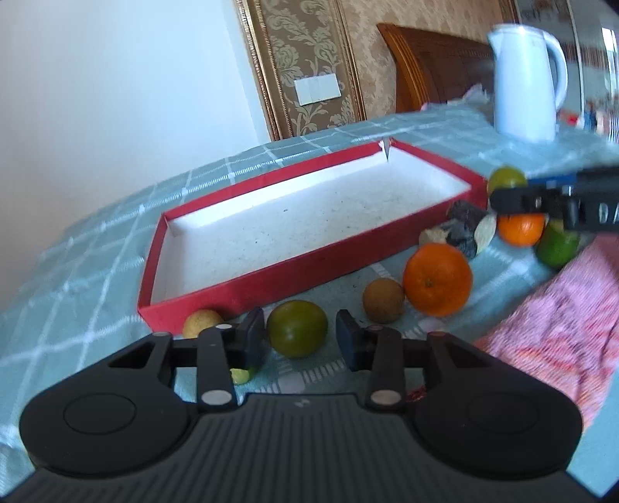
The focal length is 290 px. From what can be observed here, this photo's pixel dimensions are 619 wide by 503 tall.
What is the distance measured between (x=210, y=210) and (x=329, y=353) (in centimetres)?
24.2

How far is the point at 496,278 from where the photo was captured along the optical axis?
0.168m

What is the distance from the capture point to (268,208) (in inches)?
13.05

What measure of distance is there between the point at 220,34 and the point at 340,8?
0.451 m

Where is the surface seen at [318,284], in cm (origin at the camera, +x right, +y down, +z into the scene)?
(1.3, 2.9, 20.6)

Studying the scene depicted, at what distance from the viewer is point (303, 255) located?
185 mm

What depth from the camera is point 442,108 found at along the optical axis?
71.3cm

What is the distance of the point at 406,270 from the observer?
158mm

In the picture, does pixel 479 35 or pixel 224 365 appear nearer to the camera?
pixel 224 365

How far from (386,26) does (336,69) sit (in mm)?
392

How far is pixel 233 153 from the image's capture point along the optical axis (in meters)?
0.881

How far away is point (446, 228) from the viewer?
178 mm

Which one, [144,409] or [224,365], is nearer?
[144,409]

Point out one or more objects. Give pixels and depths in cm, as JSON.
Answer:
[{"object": "checked tablecloth", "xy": [77, 271], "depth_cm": 32.2}]

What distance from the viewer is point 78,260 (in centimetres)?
35.7

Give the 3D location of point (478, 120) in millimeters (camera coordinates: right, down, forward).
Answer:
(424, -298, 548)

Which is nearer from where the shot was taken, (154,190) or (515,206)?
(515,206)

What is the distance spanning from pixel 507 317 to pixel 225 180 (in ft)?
1.504
